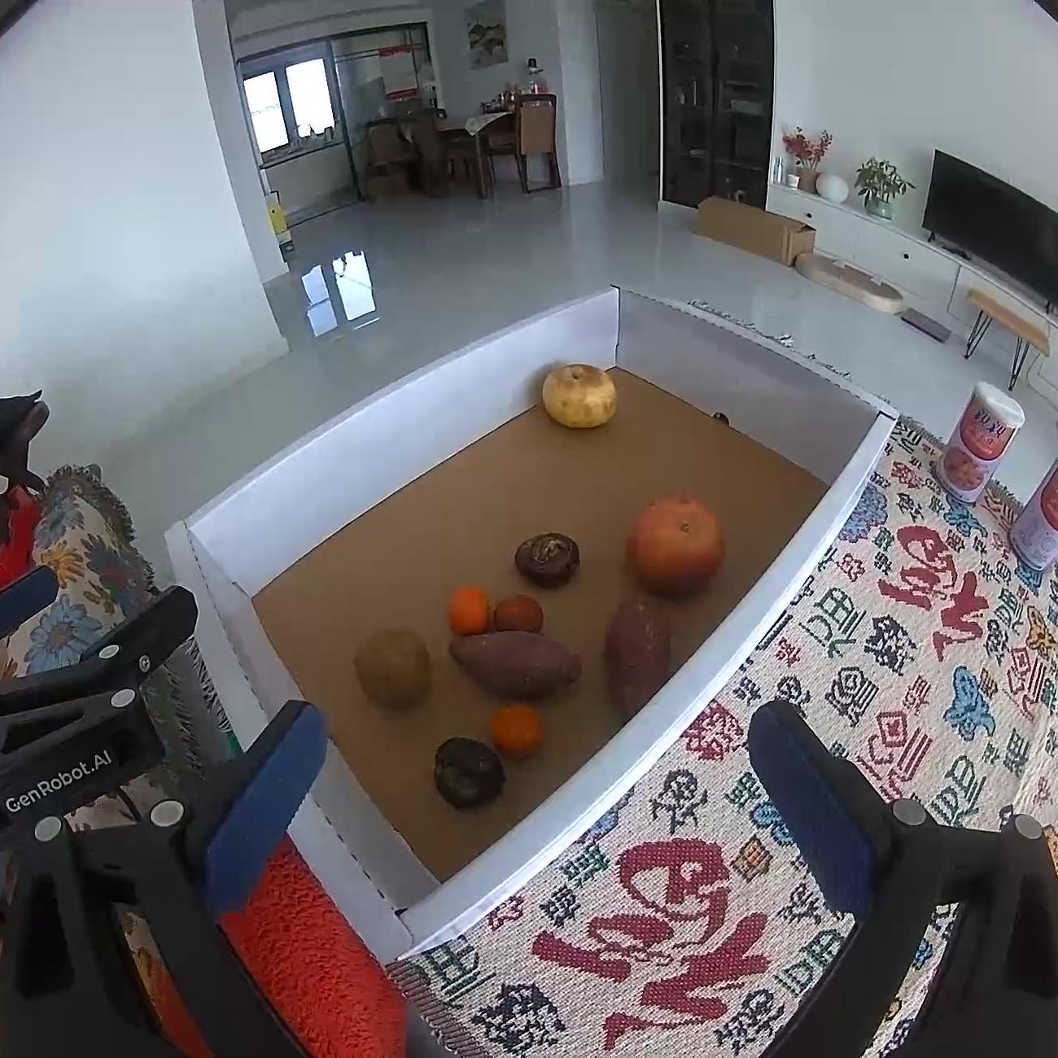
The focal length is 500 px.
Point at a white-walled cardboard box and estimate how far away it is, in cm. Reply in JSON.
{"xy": [397, 422], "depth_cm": 37.7}
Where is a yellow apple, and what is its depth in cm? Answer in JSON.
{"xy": [580, 395], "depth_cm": 43.0}
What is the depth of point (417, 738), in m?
0.29
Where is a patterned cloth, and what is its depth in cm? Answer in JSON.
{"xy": [934, 692], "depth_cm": 27.8}
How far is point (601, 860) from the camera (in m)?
0.25
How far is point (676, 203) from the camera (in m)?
2.62
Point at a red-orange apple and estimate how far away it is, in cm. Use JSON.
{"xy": [675, 532], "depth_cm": 31.3}
